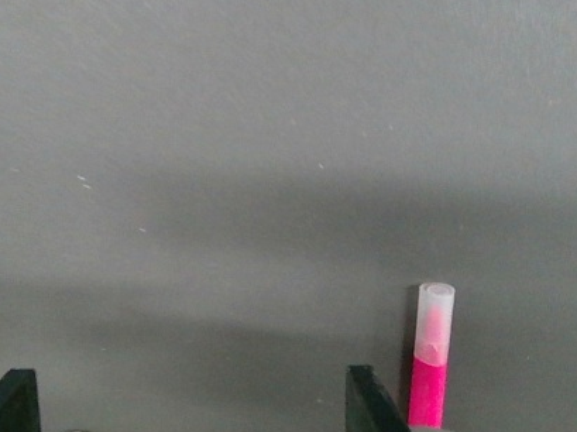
object width the pink marker at (x=436, y=297)	1.5 cm
